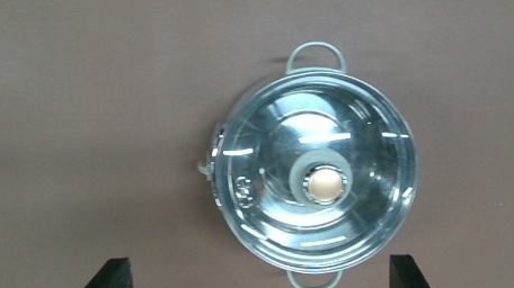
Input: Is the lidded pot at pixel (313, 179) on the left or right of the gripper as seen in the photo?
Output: right
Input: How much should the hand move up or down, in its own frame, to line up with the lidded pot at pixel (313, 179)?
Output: Down by 5.6 cm.
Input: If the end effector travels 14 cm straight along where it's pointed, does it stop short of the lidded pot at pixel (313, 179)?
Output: Yes.
